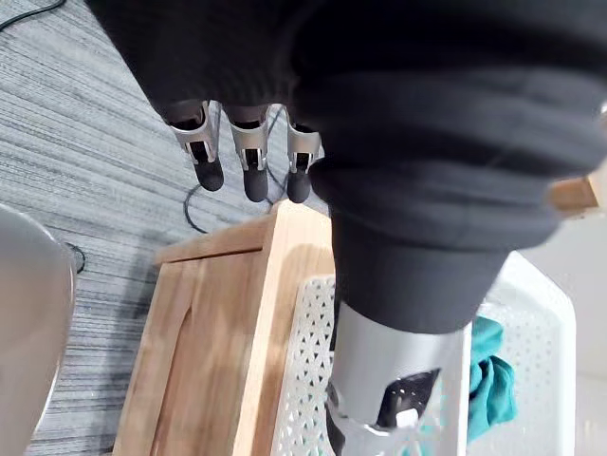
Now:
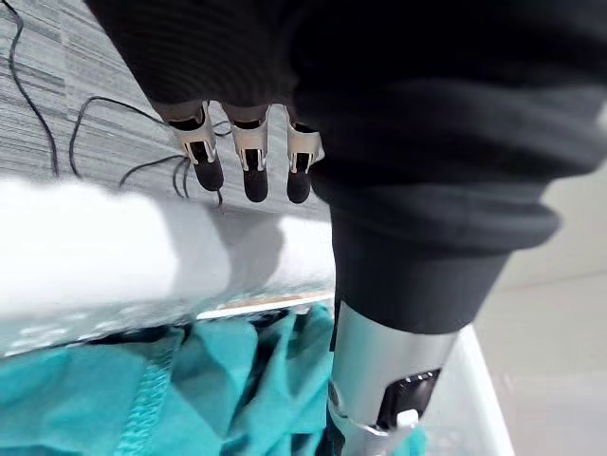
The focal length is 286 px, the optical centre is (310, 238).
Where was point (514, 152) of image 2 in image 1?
on the gripper
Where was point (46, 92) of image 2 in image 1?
hidden
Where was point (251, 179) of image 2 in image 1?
on the gripper
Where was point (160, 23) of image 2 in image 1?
on the gripper
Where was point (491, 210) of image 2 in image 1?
on the gripper
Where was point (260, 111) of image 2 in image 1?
on the gripper
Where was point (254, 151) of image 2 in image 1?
on the gripper
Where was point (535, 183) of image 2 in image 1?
on the gripper
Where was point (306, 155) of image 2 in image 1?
on the gripper
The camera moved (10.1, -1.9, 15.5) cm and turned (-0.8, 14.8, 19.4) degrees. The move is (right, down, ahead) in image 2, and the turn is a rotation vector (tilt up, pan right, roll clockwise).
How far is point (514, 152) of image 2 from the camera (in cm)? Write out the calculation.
Match in image 1: it moves with the camera, so can't triangulate
Estimated depth ≈ 5.0 cm
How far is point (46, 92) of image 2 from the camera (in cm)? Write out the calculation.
Match in image 1: hidden, so can't triangulate
Estimated depth ≈ 59.5 cm
